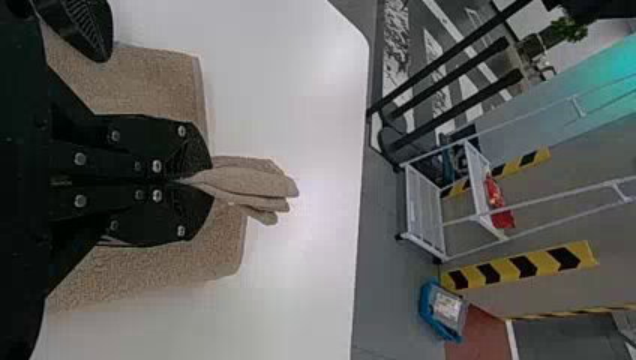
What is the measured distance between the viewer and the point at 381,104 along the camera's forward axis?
2160 millimetres

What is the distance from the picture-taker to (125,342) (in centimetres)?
23.9

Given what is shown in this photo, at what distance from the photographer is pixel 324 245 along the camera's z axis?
40.5cm

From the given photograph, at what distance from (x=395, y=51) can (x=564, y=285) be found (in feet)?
7.714

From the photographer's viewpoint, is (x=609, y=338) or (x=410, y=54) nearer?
(x=410, y=54)

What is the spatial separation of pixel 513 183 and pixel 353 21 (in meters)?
1.849

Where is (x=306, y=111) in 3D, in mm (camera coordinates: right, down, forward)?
(-24, -101, 491)

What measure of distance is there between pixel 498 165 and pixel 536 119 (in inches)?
14.27

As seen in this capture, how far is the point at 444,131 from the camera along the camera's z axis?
2.887 m

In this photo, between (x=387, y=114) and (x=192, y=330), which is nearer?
(x=192, y=330)

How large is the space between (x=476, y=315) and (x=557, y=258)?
0.805m

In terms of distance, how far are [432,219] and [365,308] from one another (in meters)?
0.844

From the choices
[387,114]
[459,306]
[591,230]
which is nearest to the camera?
[591,230]

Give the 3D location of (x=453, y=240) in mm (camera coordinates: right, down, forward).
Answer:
(836, 397, 2075)

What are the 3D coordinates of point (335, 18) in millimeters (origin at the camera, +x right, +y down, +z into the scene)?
(26, -333, 674)

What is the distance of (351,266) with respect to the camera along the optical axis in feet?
1.375

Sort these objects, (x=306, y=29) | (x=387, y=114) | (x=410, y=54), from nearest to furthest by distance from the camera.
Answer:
(x=306, y=29)
(x=387, y=114)
(x=410, y=54)

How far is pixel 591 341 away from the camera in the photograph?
3559 mm

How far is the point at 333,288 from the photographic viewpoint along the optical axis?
1.267 feet

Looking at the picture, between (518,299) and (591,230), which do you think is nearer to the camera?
(591,230)

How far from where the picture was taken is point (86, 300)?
0.225 meters

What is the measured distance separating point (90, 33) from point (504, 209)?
5.473ft

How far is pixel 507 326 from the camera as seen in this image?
2.411m
